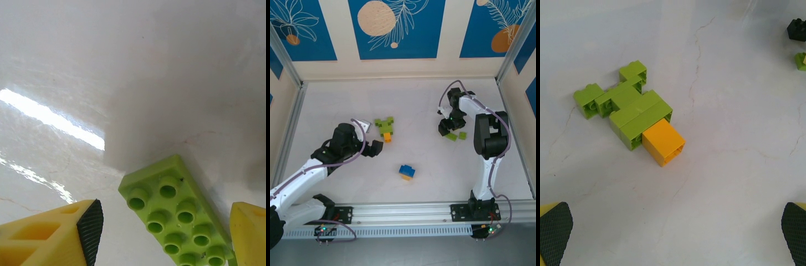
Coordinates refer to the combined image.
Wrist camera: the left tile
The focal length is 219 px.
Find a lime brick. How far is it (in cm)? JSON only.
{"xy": [177, 222], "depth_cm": 10.3}
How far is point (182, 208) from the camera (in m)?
0.096
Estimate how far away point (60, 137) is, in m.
0.103
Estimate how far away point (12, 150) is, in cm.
11.0
